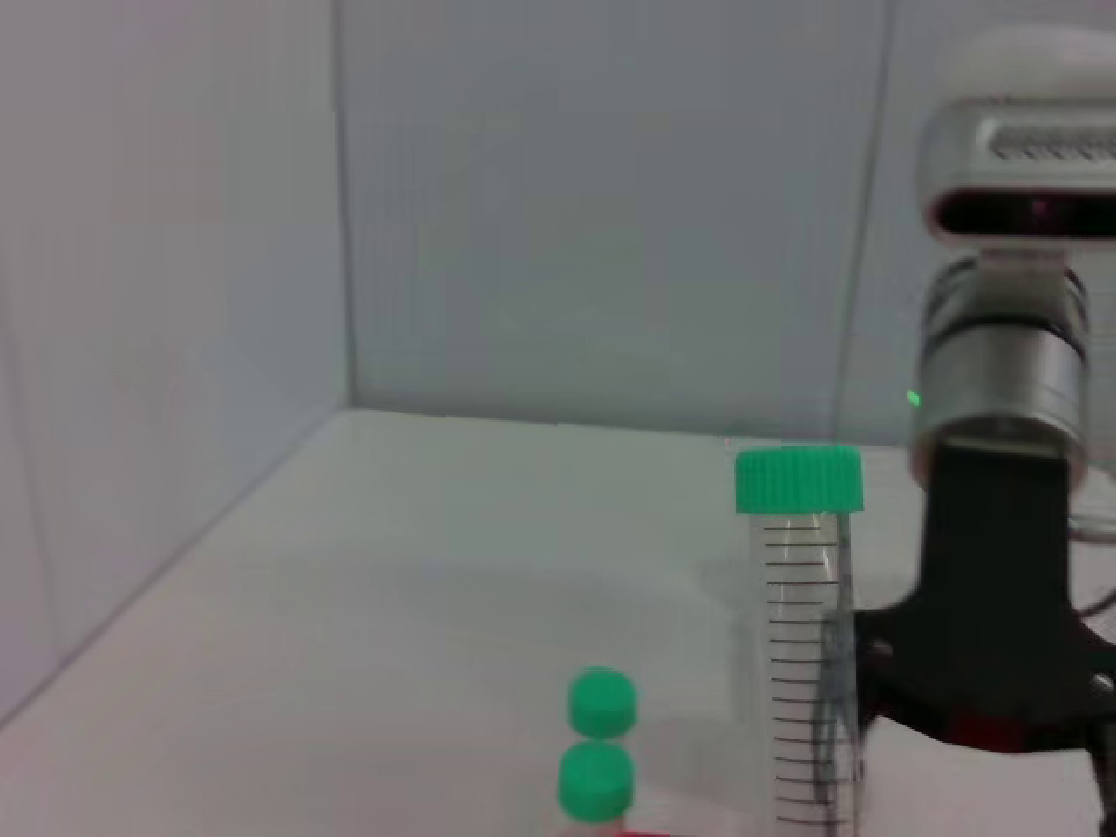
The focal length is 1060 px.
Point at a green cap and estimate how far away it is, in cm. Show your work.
Pixel: (598, 771)
Edge pixels: (560, 782), (633, 782)
Size in the image = 633 - 560 = 73 px
True size ≈ 2.0 cm
Distance = focal length * true size / size in the image = 1060 * 2.0 / 73 = 29.0 cm
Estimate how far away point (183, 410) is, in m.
0.62
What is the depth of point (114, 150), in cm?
53.0
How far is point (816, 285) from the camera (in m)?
0.80
